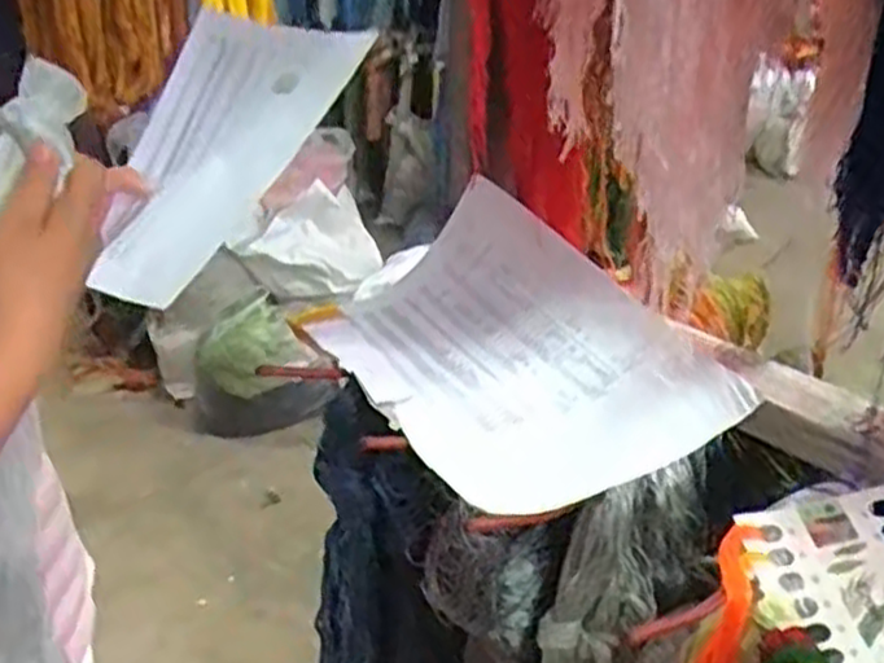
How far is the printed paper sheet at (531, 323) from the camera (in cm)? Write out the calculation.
Opposite edges: (474, 177), (711, 441)
Physical span ≈ 24.6 cm
Span in pixels = √((711 - 474)² + (441 - 177)²) = 355 px
Focal length ≈ 930 px
Distance = focal length · physical span / span in pixels = 930 · 24.6 / 355 = 64.4 cm
